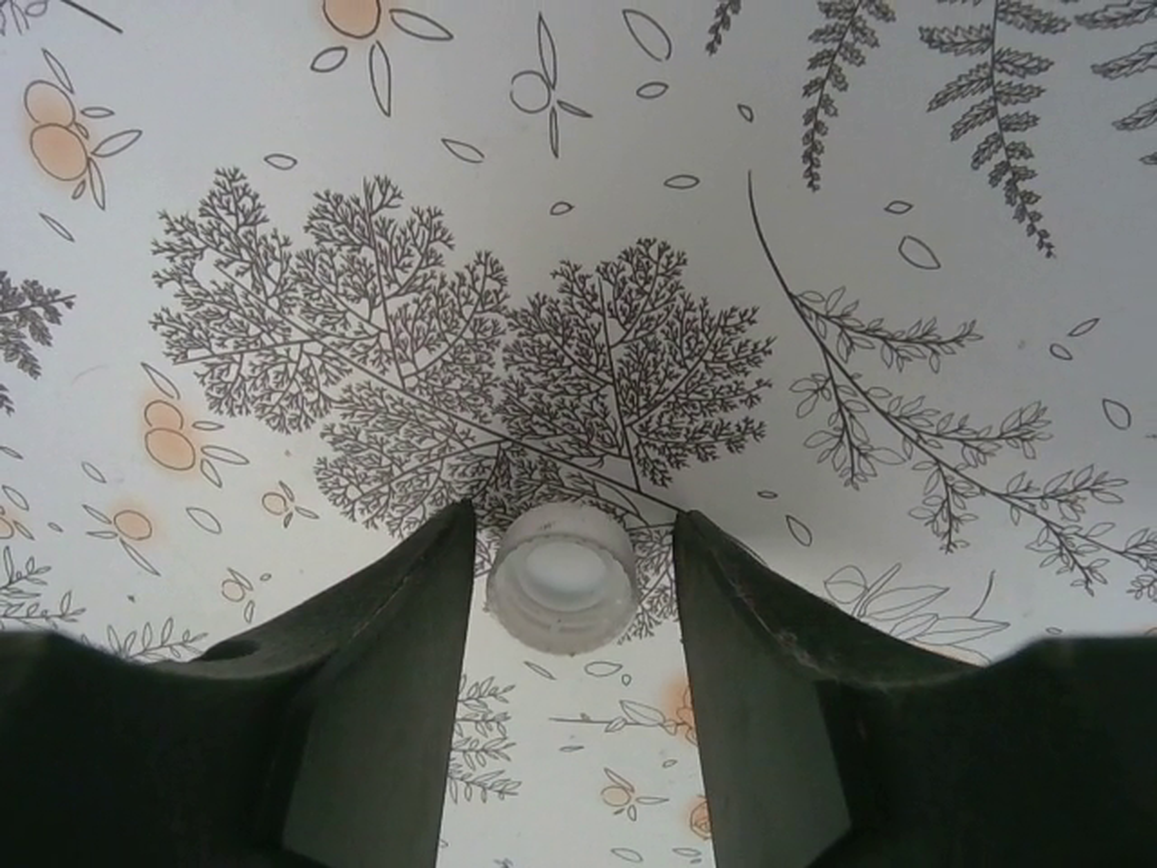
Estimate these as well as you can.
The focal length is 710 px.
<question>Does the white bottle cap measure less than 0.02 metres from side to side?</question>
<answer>No.</answer>
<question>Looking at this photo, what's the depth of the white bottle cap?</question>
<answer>0.144 metres.</answer>
